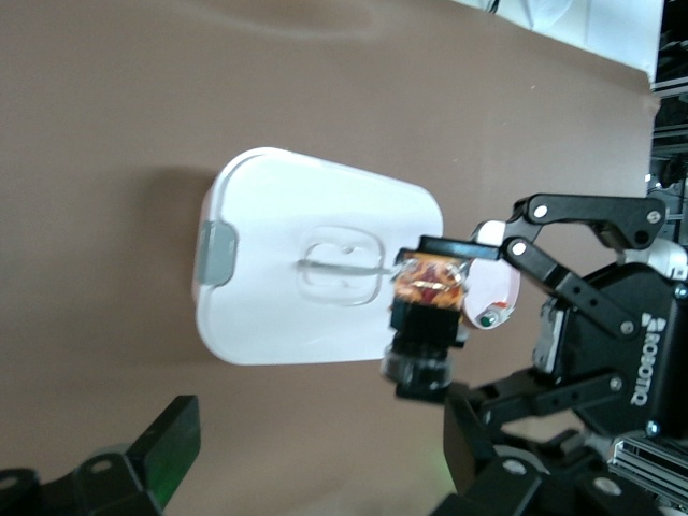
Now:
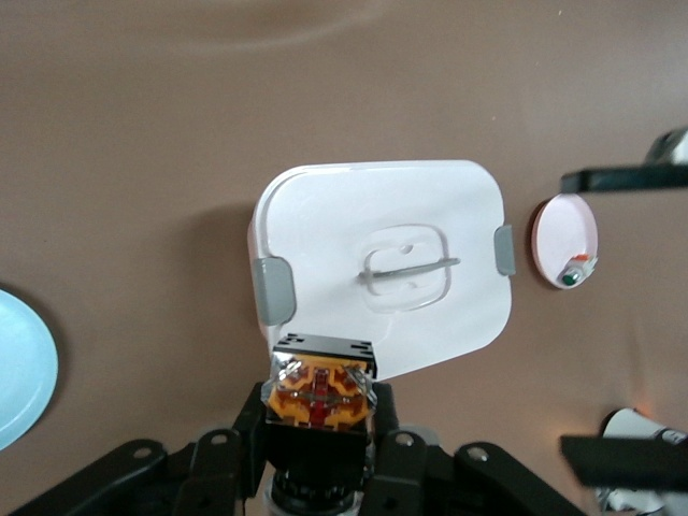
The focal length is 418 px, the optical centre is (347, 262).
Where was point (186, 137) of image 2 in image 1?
[169, 90]
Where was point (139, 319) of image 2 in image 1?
[73, 250]
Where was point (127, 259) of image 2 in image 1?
[77, 189]
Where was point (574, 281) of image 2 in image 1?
[490, 323]
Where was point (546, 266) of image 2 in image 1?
[469, 304]
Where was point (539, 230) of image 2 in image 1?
[470, 269]
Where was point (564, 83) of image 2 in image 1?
[523, 148]
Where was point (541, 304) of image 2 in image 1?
hidden
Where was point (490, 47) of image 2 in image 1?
[468, 97]
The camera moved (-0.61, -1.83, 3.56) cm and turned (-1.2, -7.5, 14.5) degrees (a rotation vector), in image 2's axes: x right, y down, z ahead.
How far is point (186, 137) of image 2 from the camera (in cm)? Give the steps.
In image 1: (169, 90)
Lens distortion: small
Without the rotation = (169, 90) rotated by (1.2, 7.5, -14.5) degrees = (193, 130)
Shift in x = 193 - 186 = 7 px, too small to triangulate
Estimated depth ≈ 50.8 cm
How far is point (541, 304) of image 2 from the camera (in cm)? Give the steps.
In image 1: hidden, so can't triangulate
Estimated depth ≈ 80.0 cm
